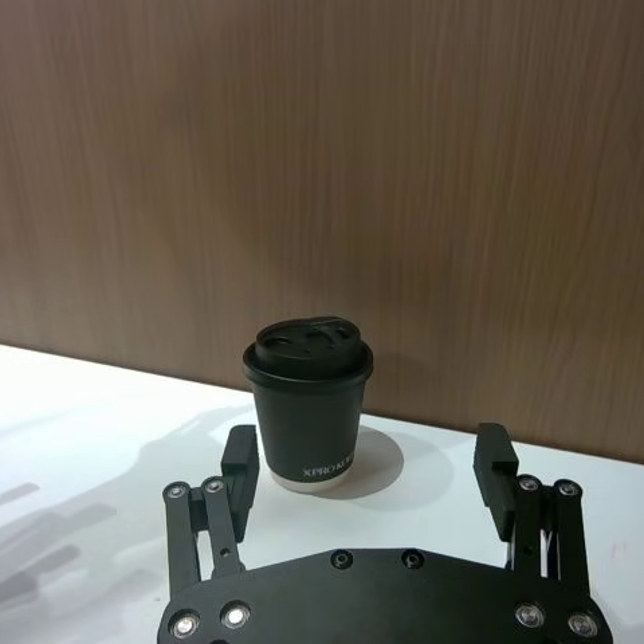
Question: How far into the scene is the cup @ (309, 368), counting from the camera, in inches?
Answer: The camera sees the cup @ (309, 368) at a depth of 13.1 inches.

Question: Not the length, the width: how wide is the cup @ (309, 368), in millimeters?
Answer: The span of the cup @ (309, 368) from edge to edge is 73 millimeters.

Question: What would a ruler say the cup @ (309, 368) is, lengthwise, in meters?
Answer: The longest visible dimension of the cup @ (309, 368) is 0.121 meters.

